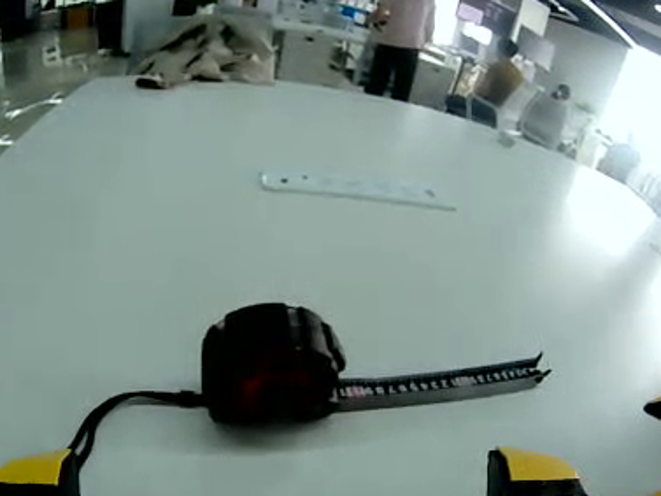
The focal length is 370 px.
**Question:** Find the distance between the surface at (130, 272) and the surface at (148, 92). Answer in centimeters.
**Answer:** Looks like 60.1 centimetres.

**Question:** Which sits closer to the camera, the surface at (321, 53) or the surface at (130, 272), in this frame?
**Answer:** The surface at (130, 272) is nearer.

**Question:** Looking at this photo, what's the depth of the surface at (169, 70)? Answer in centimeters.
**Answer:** It's about 80.4 centimetres away.

